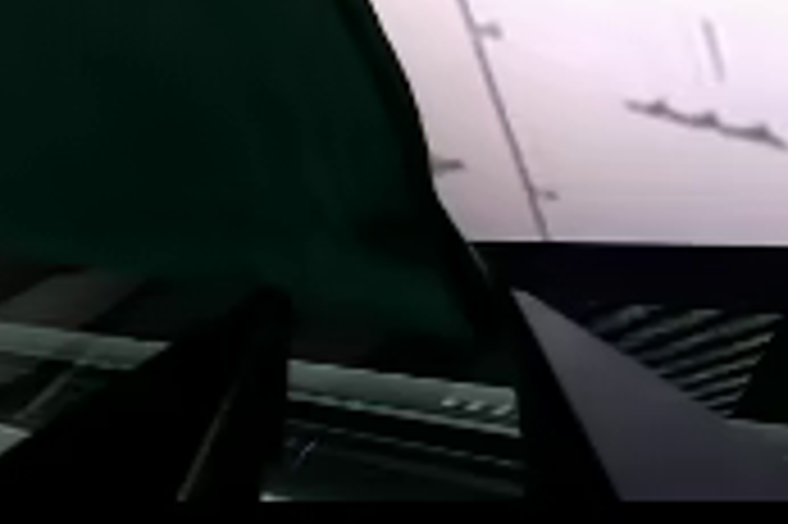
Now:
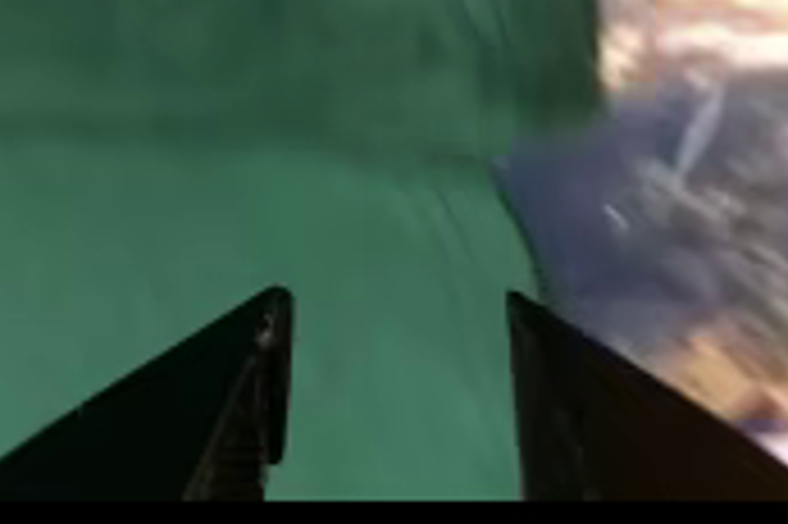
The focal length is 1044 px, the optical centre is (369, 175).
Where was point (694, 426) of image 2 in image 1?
on the gripper
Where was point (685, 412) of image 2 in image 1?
on the gripper
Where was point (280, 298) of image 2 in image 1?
on the gripper
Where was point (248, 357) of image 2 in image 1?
on the gripper
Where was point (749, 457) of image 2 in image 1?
on the gripper
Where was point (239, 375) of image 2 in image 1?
on the gripper
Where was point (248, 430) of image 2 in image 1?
on the gripper
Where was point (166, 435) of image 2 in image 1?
on the gripper
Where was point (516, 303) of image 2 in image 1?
on the gripper
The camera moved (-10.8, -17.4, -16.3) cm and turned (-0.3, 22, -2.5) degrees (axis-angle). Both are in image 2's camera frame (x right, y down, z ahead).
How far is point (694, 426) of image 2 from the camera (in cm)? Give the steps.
In image 1: it moves with the camera, so can't triangulate
Estimated depth ≈ 11.4 cm
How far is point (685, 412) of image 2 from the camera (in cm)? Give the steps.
In image 1: it moves with the camera, so can't triangulate
Estimated depth ≈ 11.8 cm
